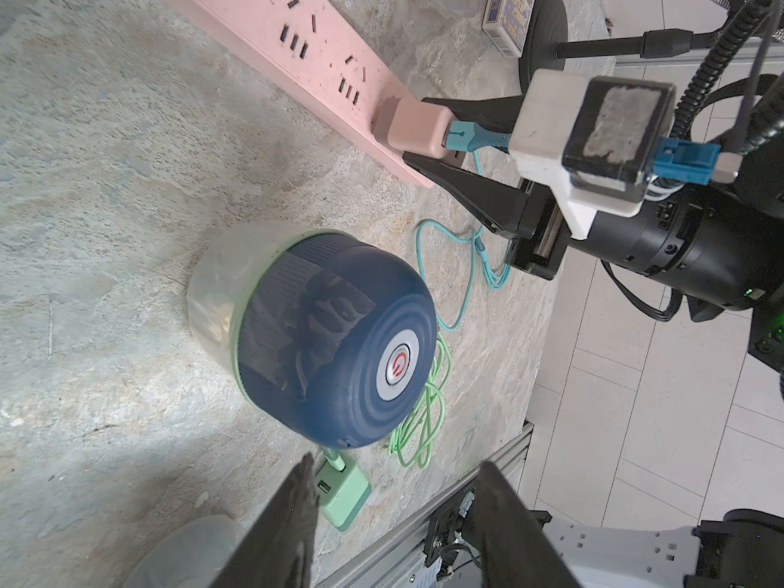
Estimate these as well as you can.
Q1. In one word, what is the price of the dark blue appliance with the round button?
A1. Unknown

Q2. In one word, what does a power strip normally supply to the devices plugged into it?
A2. Electricity

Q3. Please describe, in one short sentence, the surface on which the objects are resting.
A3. The objects are resting on a mottled grey surface that resembles stone or concrete.

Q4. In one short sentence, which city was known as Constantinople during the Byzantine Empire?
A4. The city now called Istanbul was known as Constantinople.

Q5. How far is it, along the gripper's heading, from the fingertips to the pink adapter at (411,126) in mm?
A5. 195 mm

